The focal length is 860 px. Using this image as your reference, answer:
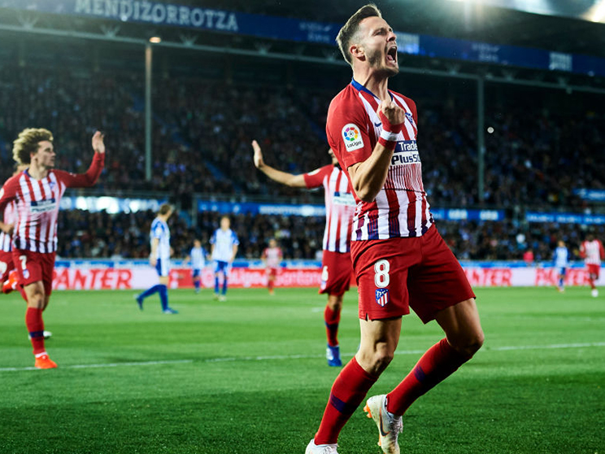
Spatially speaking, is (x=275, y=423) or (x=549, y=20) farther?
(x=549, y=20)

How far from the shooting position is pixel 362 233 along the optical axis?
4.28 metres

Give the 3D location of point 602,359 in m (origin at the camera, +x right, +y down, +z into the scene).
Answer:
(3.22, 1.42, 9.17)

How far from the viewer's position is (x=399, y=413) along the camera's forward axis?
4418mm

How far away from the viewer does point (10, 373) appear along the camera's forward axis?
797 cm

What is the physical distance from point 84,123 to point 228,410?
105 feet

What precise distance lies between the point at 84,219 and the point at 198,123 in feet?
34.4

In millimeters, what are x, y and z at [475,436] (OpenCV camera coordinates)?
(1026, 1243, 5077)

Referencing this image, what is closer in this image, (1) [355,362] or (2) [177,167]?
(1) [355,362]

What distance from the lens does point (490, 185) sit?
42431 millimetres

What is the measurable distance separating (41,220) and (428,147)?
117 feet

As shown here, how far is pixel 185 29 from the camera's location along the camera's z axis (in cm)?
3438

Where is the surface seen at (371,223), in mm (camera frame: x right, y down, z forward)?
(339, -18, 4231)

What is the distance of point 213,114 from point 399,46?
30.9 feet

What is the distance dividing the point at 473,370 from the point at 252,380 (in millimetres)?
2150

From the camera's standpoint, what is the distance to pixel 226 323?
564 inches

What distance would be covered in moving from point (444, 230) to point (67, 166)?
52.7 feet

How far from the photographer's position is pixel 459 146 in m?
45.1

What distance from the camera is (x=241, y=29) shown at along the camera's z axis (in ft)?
115

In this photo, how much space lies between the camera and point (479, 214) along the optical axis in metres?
38.0

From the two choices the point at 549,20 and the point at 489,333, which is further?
the point at 549,20

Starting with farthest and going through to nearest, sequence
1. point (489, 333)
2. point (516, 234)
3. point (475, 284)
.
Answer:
point (516, 234) > point (475, 284) > point (489, 333)

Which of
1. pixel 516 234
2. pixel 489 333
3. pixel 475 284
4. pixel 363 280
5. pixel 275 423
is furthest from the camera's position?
pixel 516 234
